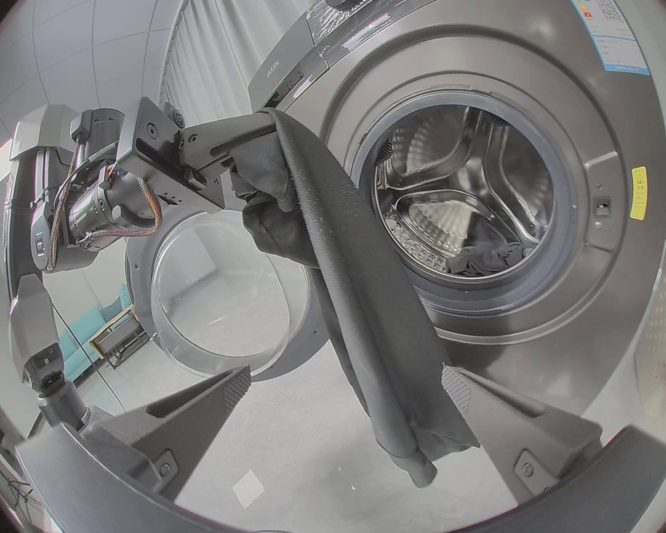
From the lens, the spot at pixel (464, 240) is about 536 millimetres away.
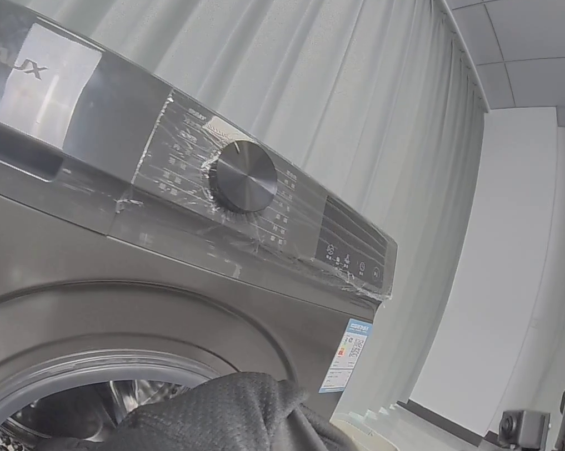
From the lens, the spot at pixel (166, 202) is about 196 millimetres away.
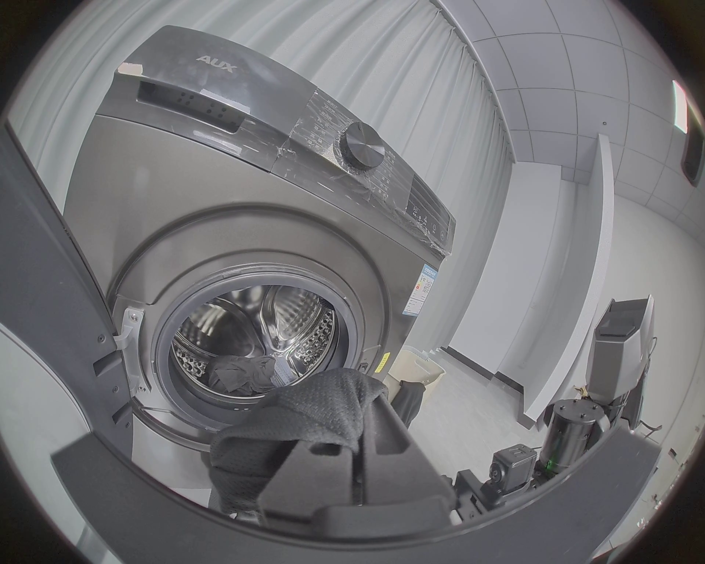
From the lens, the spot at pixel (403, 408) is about 551 millimetres away.
